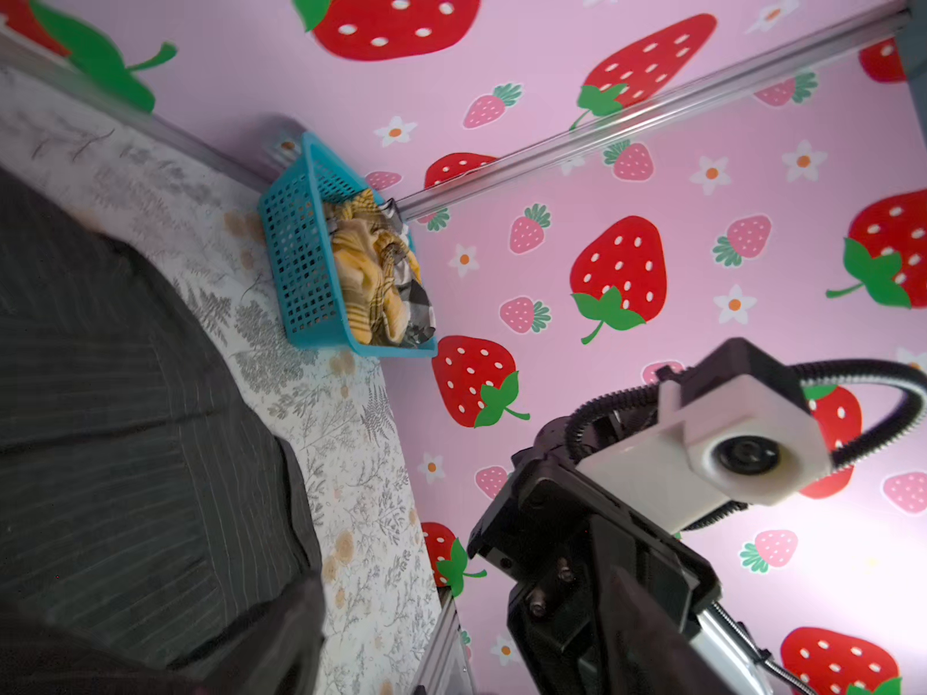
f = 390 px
**Question:** What's the along-axis gap between the gripper tips and the cloth at (119, 515)?
**Answer:** Roughly 148 millimeters ahead of the tips.

**Question:** Should the end effector go left or right so it's aligned with the cloth at (119, 515)?
**Answer:** Pretty sure it's left.

